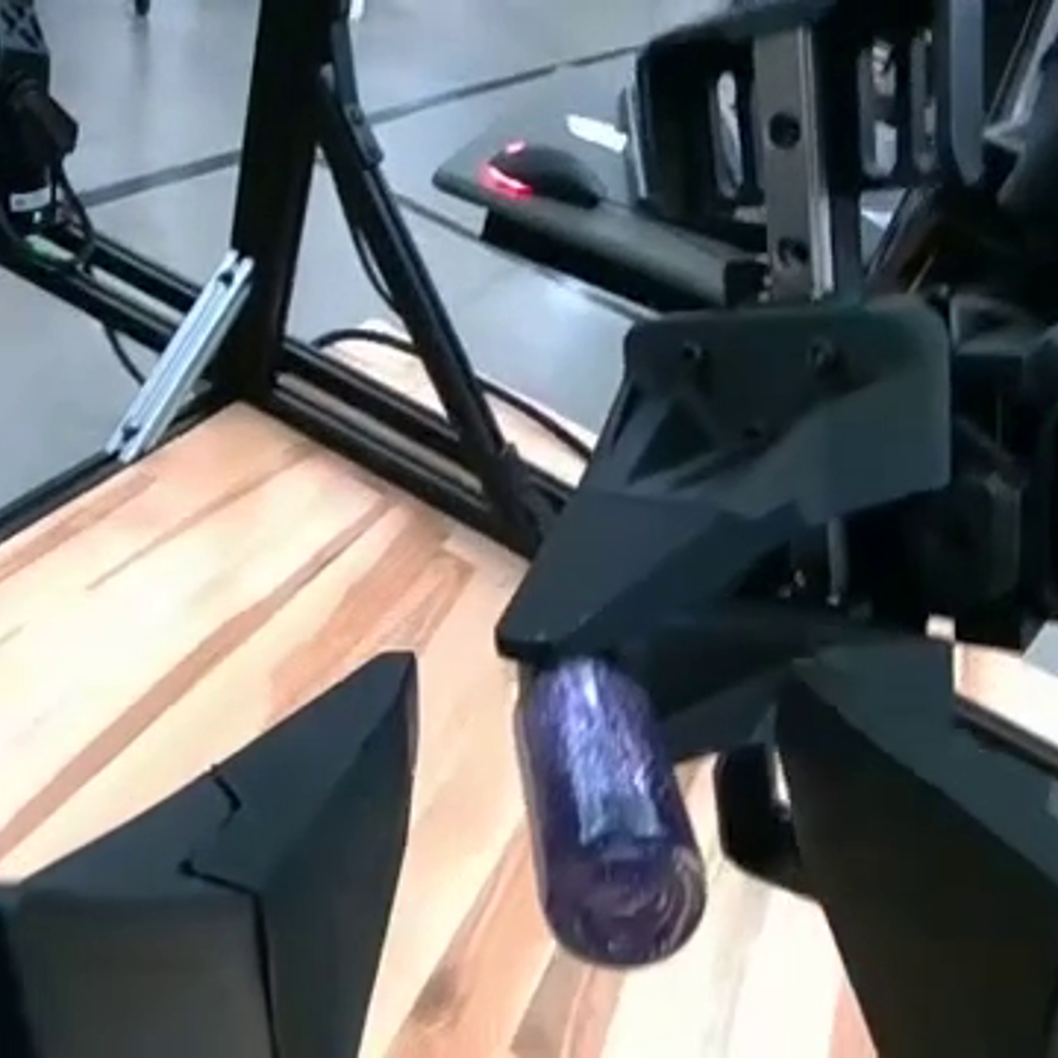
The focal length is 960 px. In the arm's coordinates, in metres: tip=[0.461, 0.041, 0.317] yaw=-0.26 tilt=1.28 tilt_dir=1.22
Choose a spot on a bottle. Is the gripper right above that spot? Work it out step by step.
Bottle: pixel (603, 792)
Spot straight below the gripper: (591, 711)
Offset right in the image ≈ -0.001 m
Offset up in the image ≈ -0.013 m
Image right, in the arm's axes = (cos(yaw), sin(yaw)) = (cos(-0.26), sin(-0.26)) = (0.966, -0.257)
Image up, in the arm's axes = (-sin(yaw), cos(yaw)) = (0.257, 0.966)
Move = offset right * image right + offset up * image up = -0.001 * (0.966, -0.257) + (-0.013) * (0.257, 0.966) = (-0.004, -0.012) m
Goal = tip + move = (0.461, 0.041) + (-0.004, -0.012) = (0.457, 0.029) m
Length of the move = sqrt((-0.004)^2 + (-0.012)^2) = 0.013 m
Lined up (within 0.02 m)? 0.013 < 0.02, so yes
